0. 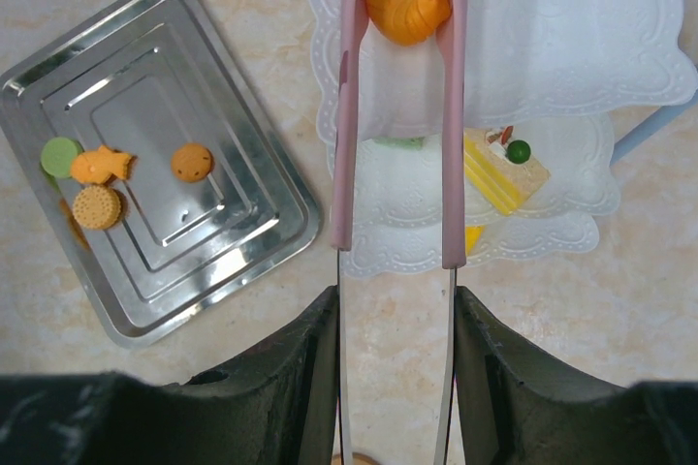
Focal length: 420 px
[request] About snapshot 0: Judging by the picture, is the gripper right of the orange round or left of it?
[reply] right
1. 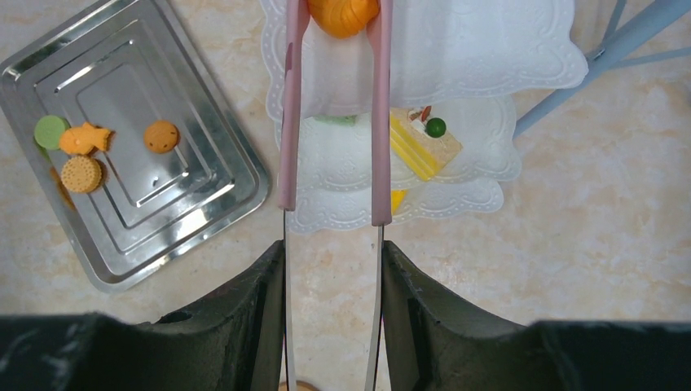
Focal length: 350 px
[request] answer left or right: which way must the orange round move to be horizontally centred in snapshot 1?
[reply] right
